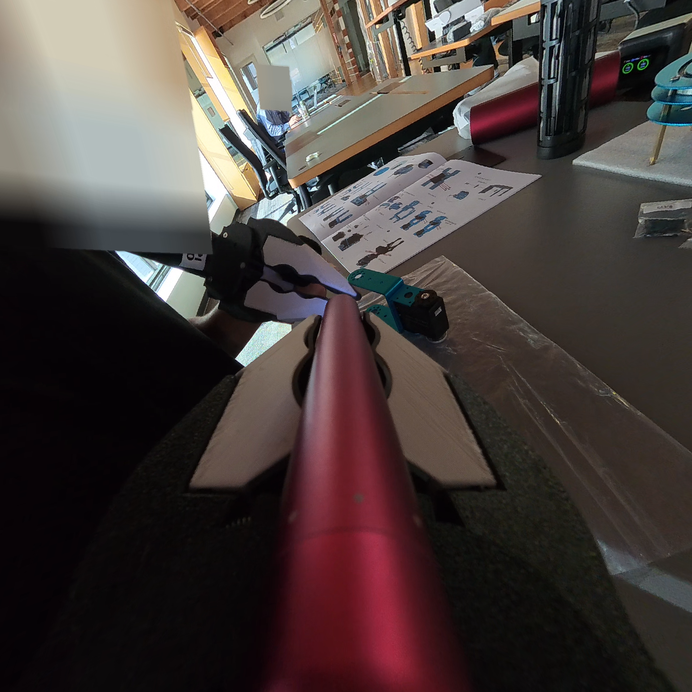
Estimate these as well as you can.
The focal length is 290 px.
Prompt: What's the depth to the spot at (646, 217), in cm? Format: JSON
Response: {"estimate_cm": 27.0}

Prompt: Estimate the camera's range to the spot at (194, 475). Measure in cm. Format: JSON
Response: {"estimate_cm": 6.5}

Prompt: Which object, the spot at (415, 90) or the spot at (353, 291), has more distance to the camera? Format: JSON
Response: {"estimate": "spot at (415, 90)"}

